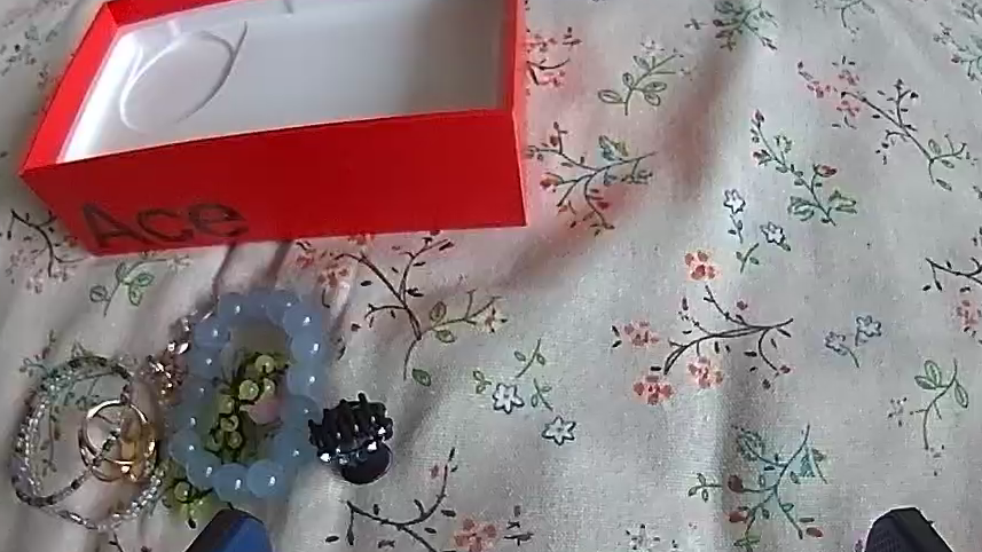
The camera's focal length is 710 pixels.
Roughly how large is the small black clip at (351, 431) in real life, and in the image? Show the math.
Physical size ≈ 2.5 cm
Edges: (336, 404), (377, 479)
Size in pixels = √((377 - 336)² + (479 - 404)²) = 85 px
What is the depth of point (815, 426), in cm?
20.9
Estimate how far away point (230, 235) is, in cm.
23.3
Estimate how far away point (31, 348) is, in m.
0.214
